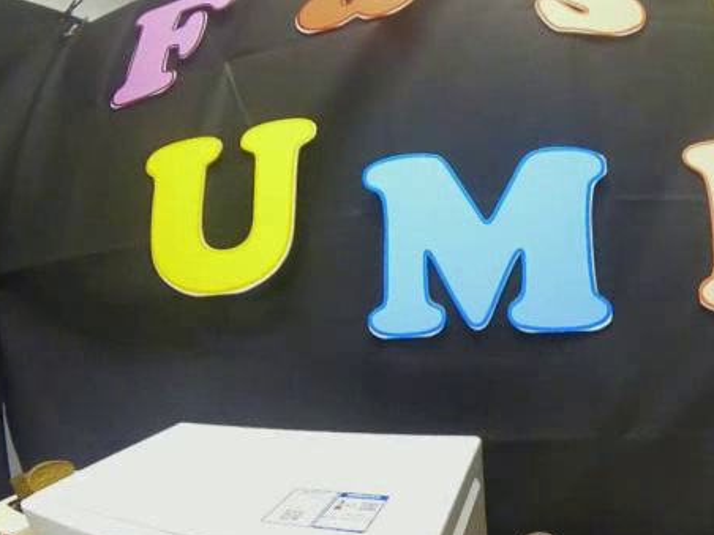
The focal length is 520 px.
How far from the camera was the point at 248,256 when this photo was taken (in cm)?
80.0

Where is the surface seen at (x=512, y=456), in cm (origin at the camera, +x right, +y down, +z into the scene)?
(20.4, 29.0, 61.7)

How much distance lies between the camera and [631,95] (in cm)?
63.4

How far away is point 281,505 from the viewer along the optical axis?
371 millimetres

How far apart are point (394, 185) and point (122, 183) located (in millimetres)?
557

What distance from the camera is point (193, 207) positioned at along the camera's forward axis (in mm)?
848

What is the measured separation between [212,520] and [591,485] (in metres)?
0.505

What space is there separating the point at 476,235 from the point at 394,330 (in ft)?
0.611

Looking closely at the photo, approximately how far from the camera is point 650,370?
1.852ft

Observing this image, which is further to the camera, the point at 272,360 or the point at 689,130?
the point at 272,360

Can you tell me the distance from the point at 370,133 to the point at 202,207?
309 millimetres

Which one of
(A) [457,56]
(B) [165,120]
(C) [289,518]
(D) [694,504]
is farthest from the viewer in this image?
(B) [165,120]

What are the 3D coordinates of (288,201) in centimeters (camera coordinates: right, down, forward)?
(-11.1, -11.9, 79.0)

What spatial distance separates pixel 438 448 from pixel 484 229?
0.342m

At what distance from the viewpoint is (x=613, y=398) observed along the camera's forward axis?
22.72 inches

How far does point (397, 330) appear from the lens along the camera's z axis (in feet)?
2.301

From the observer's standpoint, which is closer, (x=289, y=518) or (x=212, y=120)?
(x=289, y=518)

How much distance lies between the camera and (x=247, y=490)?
409 millimetres

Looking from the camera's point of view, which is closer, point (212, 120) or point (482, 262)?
point (482, 262)

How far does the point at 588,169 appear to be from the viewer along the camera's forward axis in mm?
639

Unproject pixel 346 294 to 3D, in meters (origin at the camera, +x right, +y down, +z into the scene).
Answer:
(-0.015, 0.043, 0.735)

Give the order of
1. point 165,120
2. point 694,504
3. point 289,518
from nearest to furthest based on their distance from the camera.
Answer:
point 289,518
point 694,504
point 165,120

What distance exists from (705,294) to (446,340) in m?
0.362
